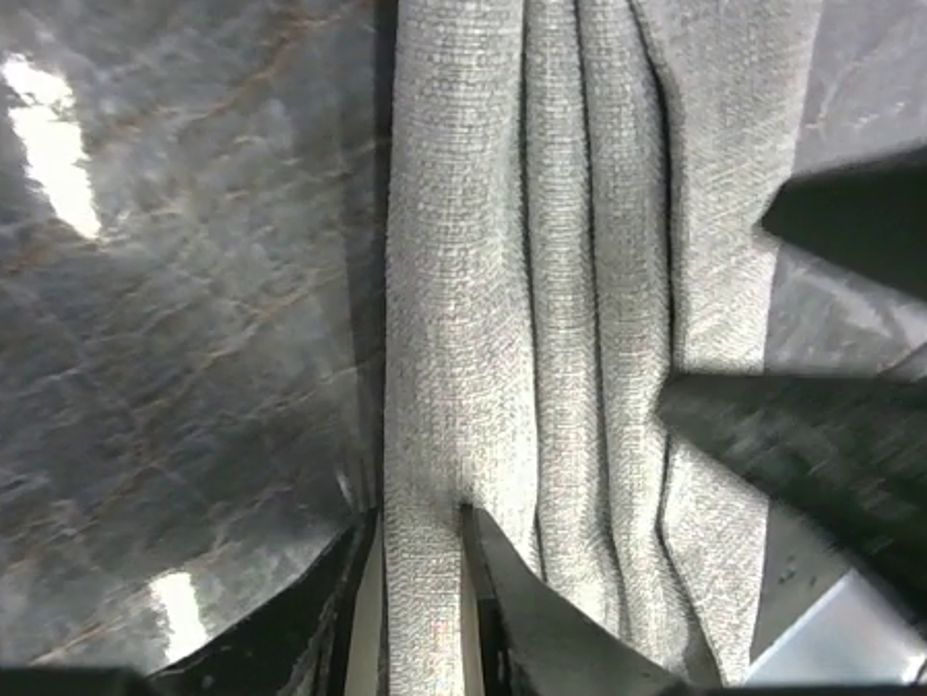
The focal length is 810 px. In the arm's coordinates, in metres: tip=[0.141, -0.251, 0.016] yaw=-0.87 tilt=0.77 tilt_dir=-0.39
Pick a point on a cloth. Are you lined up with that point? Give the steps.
Cloth: pixel (601, 83)
Where the gripper would land if it went straight down: (417, 529)
Offset right in the picture ≈ 0.037 m
Offset up in the picture ≈ 0.073 m
Picture right, in the arm's axes = (cos(yaw), sin(yaw)) = (cos(-0.87), sin(-0.87)) = (0.645, -0.764)
Picture up, in the arm's axes = (-sin(yaw), cos(yaw)) = (0.764, 0.645)
Move = offset right × picture right + offset up × picture up = 0.037 × (0.645, -0.764) + 0.073 × (0.764, 0.645) = (0.080, 0.019) m
New position = tip + move = (0.141, -0.251) + (0.080, 0.019) = (0.221, -0.232) m
Length of the move = √(0.080² + 0.019²) = 0.082 m
Lined up (within 0.02 m)? 0.082 ≥ 0.02, so no
